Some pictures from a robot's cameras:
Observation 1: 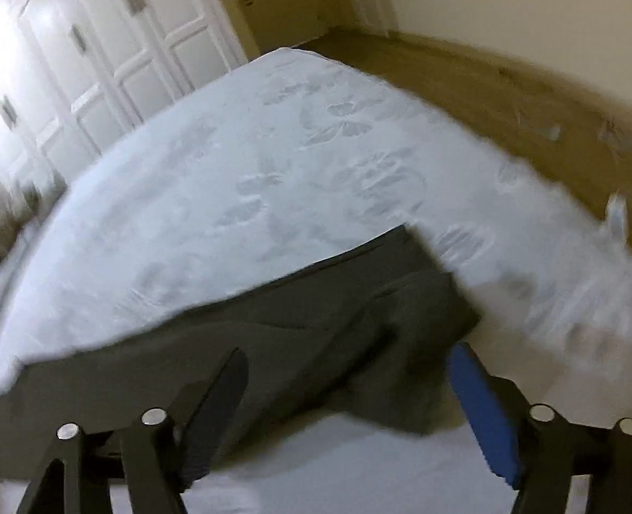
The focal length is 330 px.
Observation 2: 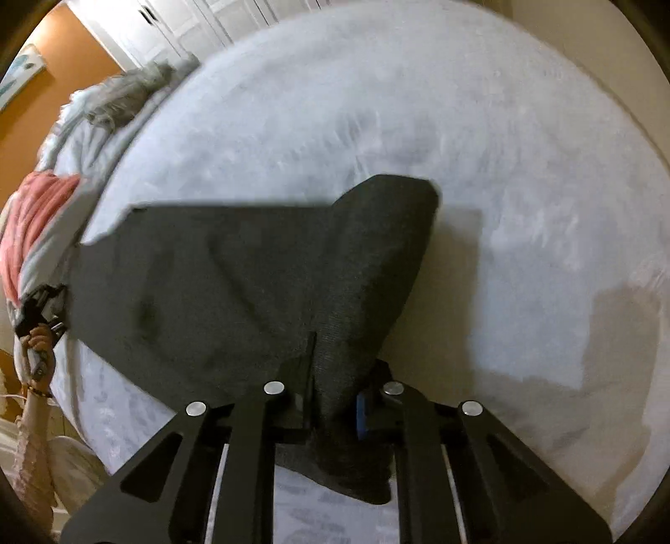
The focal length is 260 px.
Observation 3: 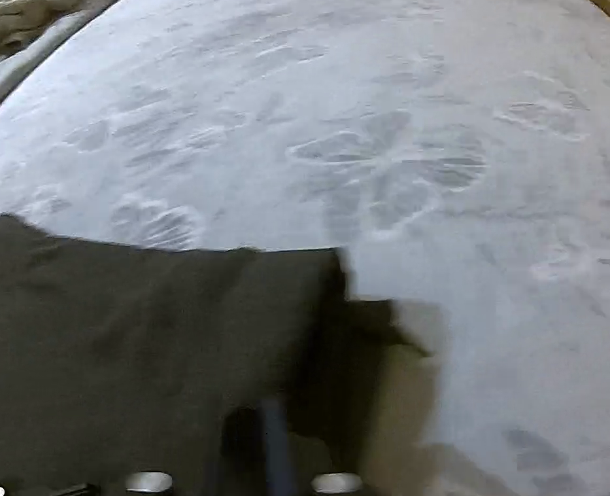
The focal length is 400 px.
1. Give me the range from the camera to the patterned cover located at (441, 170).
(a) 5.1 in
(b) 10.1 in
(b) 10.1 in
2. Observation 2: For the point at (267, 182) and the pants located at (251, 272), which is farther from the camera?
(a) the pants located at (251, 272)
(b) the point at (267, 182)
(b) the point at (267, 182)
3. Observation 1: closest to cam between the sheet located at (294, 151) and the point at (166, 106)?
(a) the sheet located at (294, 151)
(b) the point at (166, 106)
(a) the sheet located at (294, 151)
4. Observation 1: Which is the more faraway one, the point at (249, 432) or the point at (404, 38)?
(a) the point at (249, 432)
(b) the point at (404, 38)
(b) the point at (404, 38)
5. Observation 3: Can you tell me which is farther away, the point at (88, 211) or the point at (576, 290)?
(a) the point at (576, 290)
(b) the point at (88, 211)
(b) the point at (88, 211)
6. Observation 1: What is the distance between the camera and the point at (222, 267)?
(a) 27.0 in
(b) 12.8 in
(b) 12.8 in
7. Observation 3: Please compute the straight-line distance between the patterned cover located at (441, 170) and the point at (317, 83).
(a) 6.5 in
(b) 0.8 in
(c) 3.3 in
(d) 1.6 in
(a) 6.5 in
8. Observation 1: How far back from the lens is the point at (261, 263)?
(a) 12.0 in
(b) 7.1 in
(a) 12.0 in
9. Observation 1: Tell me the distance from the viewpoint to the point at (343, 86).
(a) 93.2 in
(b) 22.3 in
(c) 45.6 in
(b) 22.3 in
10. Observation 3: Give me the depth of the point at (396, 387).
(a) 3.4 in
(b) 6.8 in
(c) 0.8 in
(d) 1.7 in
(b) 6.8 in
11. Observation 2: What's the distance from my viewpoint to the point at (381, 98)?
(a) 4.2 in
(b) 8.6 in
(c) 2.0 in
(b) 8.6 in
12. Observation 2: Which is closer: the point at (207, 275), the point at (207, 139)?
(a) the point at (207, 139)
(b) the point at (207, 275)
(b) the point at (207, 275)
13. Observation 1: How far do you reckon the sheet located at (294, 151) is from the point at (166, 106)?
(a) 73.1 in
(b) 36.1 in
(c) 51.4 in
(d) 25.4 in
(a) 73.1 in
